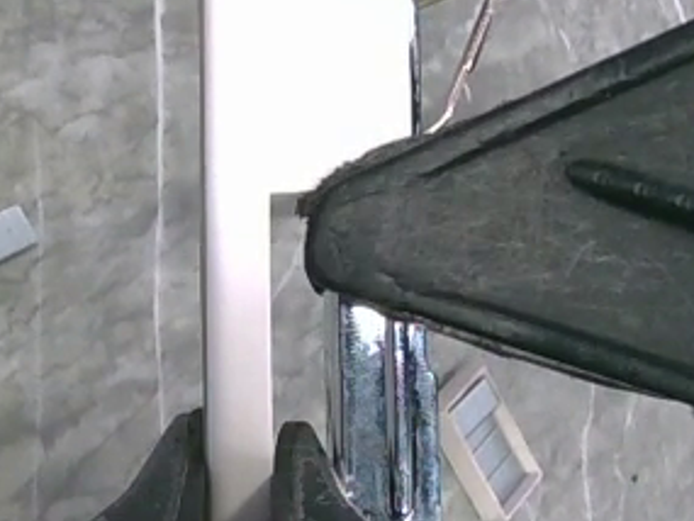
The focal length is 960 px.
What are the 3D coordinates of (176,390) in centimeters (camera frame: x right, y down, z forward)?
(-5.3, 4.1, 29.5)

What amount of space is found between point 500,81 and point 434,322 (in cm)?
33.8

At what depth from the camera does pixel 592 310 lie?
0.123 metres

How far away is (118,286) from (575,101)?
195 mm

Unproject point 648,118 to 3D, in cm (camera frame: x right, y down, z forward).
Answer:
(3.8, -1.8, 12.3)

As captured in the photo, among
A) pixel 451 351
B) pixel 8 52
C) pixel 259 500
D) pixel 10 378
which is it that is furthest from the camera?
pixel 451 351

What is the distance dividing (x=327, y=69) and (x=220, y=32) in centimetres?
1.5

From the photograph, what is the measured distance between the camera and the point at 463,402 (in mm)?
372

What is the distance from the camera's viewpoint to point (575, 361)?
12.2 cm

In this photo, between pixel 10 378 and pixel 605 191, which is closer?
pixel 605 191

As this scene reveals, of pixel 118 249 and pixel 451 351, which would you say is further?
pixel 451 351

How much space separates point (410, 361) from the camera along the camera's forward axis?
135 millimetres

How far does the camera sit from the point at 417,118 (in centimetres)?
13.1

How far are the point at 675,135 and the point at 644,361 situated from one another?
0.094ft

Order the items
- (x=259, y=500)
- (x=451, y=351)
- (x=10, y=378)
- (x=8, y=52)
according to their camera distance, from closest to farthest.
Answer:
1. (x=259, y=500)
2. (x=10, y=378)
3. (x=8, y=52)
4. (x=451, y=351)

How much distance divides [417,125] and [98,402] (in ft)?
0.583

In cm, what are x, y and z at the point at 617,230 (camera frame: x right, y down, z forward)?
(3.4, -0.4, 12.3)

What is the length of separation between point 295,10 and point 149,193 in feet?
0.607

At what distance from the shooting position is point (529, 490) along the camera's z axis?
0.383 m

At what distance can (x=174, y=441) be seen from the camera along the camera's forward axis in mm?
128

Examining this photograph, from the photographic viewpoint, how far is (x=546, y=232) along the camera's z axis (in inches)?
4.85

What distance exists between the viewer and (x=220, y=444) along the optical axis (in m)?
0.119

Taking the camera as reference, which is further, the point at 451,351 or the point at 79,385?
the point at 451,351
